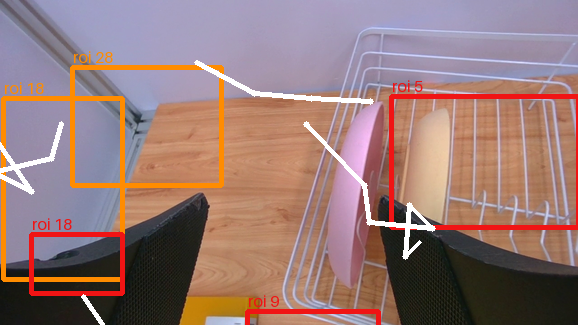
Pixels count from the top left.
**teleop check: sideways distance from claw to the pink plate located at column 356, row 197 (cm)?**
right by 4.9

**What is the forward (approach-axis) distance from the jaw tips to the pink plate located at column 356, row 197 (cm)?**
4.6

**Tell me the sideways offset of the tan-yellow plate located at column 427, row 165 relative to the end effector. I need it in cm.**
right by 10.4

